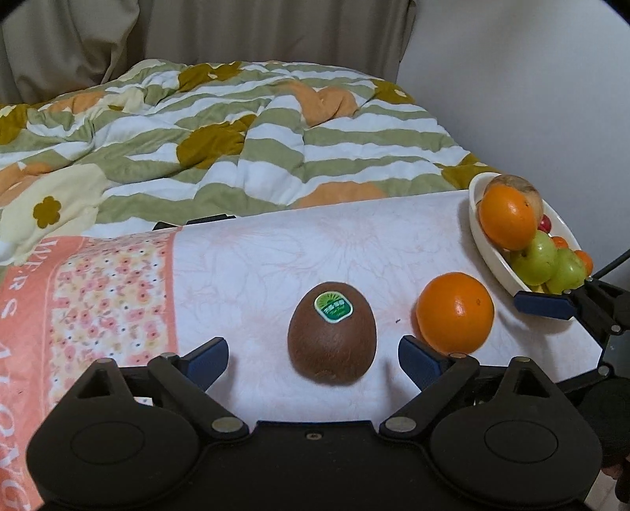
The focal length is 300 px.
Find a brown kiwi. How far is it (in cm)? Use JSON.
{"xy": [331, 333], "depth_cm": 15.5}
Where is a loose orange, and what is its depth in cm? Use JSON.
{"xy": [455, 313], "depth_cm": 17.0}
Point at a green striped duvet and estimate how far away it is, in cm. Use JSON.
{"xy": [236, 129], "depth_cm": 58.3}
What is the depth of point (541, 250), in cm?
21.2
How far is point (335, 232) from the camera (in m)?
0.24
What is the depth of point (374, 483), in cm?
4.4
